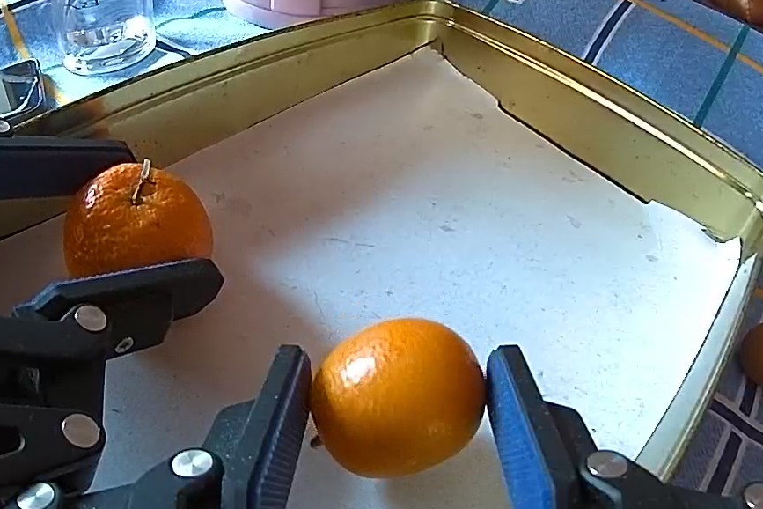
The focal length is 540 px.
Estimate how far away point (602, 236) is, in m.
0.213
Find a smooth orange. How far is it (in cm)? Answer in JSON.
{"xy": [397, 397], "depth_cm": 10.0}
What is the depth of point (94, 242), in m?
0.129
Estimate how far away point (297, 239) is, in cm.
18.9
